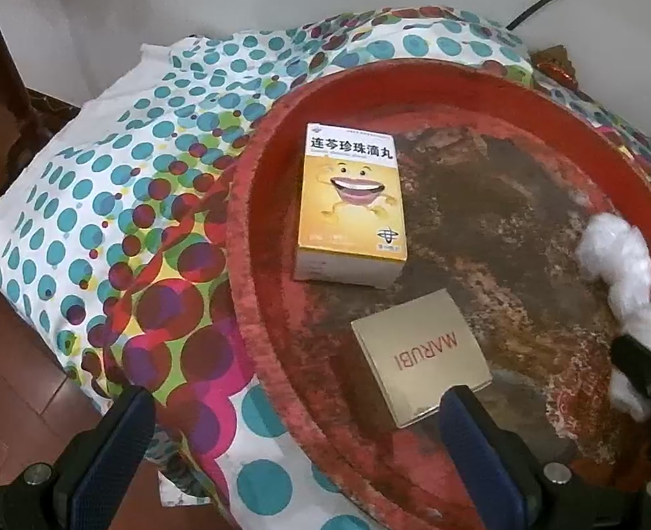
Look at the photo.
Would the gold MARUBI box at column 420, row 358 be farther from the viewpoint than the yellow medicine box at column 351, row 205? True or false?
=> false
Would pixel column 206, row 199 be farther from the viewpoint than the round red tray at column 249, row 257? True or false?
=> true
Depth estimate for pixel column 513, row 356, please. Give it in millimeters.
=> 195 millimeters
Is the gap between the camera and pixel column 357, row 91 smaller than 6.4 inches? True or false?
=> false
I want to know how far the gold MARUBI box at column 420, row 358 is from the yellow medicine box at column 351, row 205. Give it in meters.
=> 0.083 meters
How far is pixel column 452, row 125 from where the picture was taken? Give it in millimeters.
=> 287 millimeters
